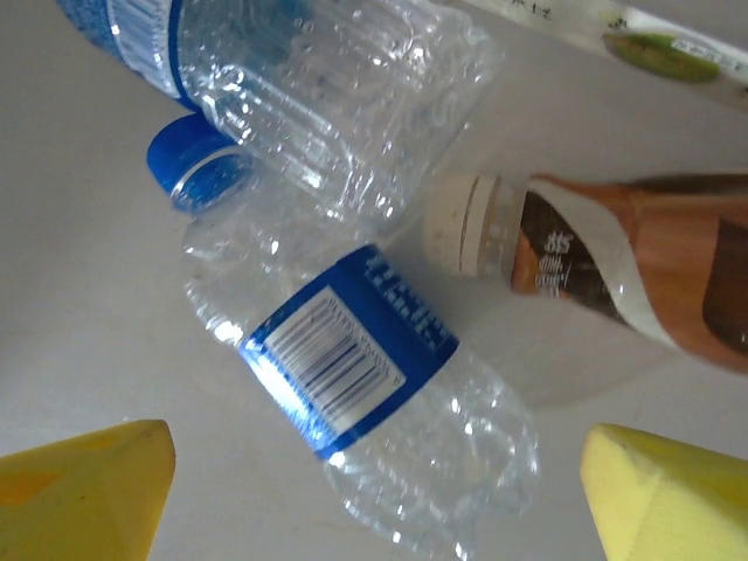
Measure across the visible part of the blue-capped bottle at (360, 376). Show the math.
Physical span ≈ 15.0 cm
Edges: (150, 151), (485, 509)
Span in pixels = √((485 - 150)² + (509 - 151)²) = 490 px
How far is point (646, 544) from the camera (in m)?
0.07
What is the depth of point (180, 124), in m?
0.15
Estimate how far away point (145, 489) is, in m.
0.08
